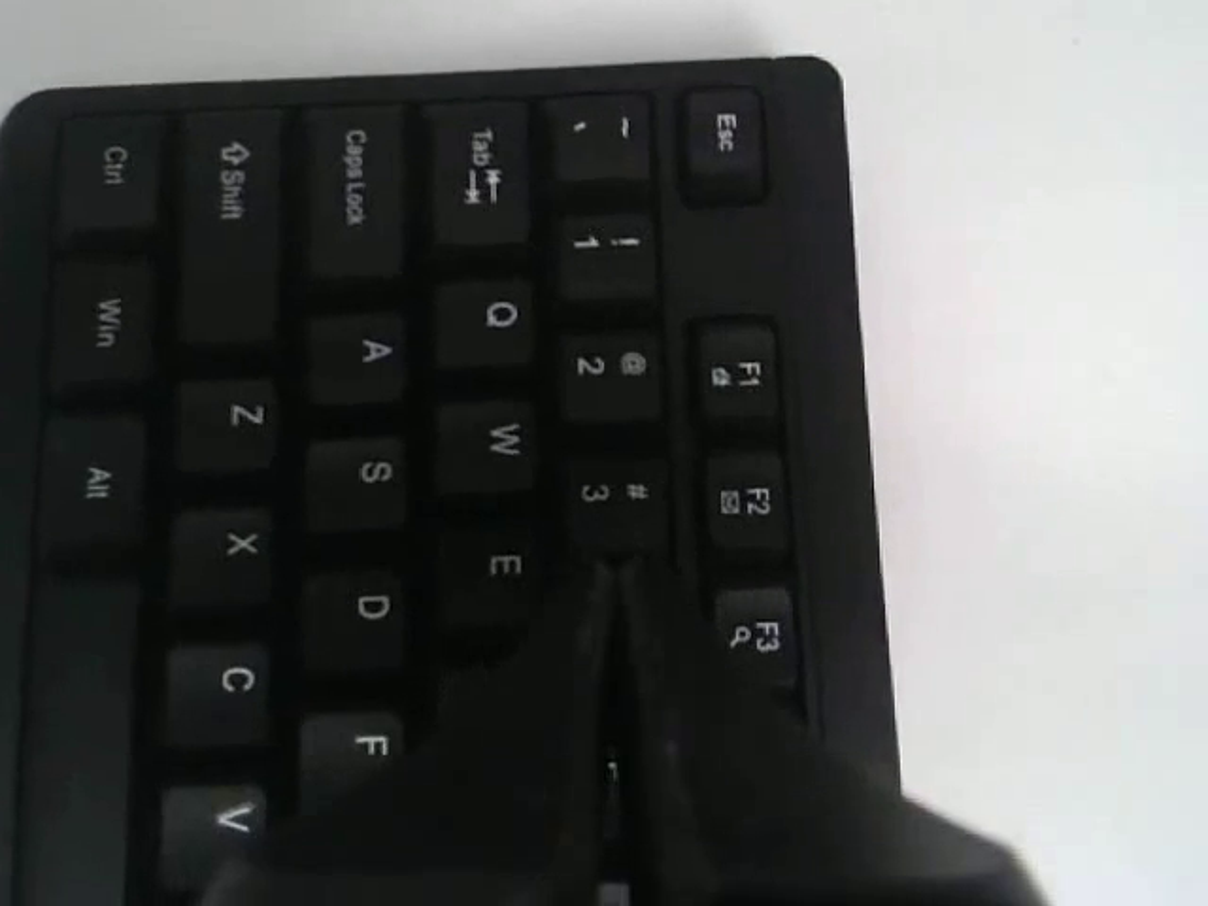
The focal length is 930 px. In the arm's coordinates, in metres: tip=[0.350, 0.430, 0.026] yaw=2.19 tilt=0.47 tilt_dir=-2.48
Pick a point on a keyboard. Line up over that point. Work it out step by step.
Keyboard: pixel (284, 378)
Where the gripper would land: (613, 660)
Error right in the picture: about -0.050 m
Error up in the picture: about 0.040 m
Picture right, in the arm's axes = (cos(yaw), sin(yaw)) = (cos(2.19), sin(2.19)) = (-0.580, 0.814)
Picture up, in the arm's axes = (-sin(yaw), cos(yaw)) = (-0.814, -0.580)
Move = error right * picture right + error up * picture up = -0.050 * (-0.580, 0.814) + 0.040 * (-0.814, -0.580) = (-0.004, -0.064) m
Target = tip + move = (0.350, 0.430) + (-0.004, -0.064) = (0.346, 0.366) m
Distance to move = sqrt((-0.004)^2 + (-0.064)^2) = 0.064 m
Lined up before moving (within 0.02 m)? 0.064 >= 0.02, so no
